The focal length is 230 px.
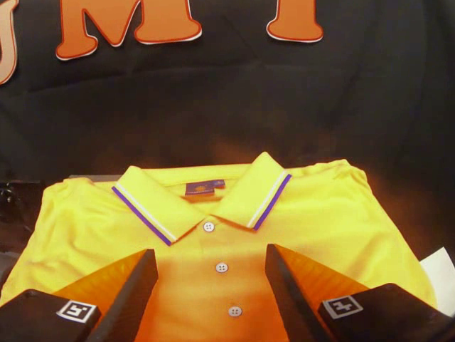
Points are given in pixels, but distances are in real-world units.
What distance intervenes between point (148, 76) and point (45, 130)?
41.6cm

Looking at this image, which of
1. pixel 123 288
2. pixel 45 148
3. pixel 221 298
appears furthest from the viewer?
pixel 45 148

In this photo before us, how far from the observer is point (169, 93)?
1.763ft

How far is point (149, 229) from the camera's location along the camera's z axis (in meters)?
0.177

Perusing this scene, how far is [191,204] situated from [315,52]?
563 millimetres

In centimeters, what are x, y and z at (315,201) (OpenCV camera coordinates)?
(8.1, 3.2, 19.7)

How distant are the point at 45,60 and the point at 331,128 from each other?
0.883m

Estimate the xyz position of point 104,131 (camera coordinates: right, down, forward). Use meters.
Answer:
(-0.357, -0.127, 0.587)

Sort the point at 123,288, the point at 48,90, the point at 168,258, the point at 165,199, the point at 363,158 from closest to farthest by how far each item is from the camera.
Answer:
the point at 123,288 → the point at 168,258 → the point at 165,199 → the point at 48,90 → the point at 363,158

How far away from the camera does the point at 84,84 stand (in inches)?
18.85

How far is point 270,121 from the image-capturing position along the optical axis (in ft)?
2.042

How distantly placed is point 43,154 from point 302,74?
884 millimetres

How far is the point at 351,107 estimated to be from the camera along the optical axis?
613mm

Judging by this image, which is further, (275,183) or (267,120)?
(267,120)

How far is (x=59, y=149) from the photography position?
0.608 m

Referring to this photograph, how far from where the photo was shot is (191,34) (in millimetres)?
433

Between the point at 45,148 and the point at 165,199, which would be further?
the point at 45,148

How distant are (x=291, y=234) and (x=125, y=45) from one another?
0.557 metres

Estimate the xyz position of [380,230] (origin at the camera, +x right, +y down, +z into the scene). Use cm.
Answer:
(14.0, 6.5, 16.9)

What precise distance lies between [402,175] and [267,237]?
40.97 inches

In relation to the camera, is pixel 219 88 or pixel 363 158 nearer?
pixel 219 88

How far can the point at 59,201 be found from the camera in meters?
0.197

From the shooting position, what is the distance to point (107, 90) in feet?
1.657
